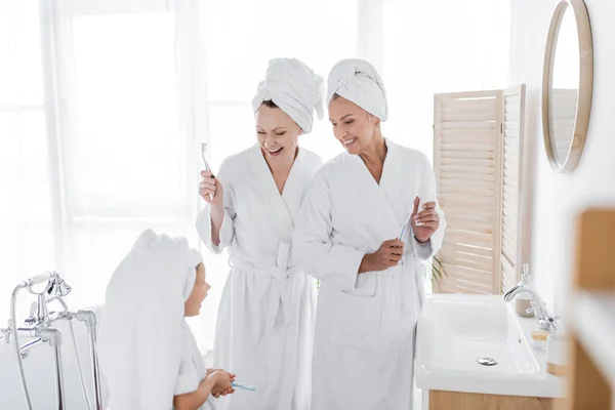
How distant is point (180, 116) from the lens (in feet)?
10.8

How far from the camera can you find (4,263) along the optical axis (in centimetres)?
370

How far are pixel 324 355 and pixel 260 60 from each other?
72.3 inches

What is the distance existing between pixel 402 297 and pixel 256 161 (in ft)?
2.39

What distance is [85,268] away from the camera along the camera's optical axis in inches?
143

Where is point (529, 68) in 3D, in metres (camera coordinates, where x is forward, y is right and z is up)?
(2.32, 0.87, 0.54)

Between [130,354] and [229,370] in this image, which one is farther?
[229,370]

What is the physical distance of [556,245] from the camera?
1.83 metres

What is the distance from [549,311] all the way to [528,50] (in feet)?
3.53

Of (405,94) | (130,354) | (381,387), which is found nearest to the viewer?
(130,354)

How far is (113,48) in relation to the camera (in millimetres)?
3381

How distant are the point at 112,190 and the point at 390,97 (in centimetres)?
172

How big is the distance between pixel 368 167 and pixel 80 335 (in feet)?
5.01

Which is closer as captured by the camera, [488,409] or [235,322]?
[488,409]

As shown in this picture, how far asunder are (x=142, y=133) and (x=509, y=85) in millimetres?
2017

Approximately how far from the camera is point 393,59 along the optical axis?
308 centimetres

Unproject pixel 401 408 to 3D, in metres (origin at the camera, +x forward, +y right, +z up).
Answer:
(1.90, 0.30, -0.66)

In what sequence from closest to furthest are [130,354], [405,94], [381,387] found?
[130,354]
[381,387]
[405,94]

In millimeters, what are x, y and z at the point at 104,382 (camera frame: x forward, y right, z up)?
(2504, -864, -755)

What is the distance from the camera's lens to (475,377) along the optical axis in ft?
4.78

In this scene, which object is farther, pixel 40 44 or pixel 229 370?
pixel 40 44

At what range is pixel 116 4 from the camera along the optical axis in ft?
11.0

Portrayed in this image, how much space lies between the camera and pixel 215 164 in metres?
3.39
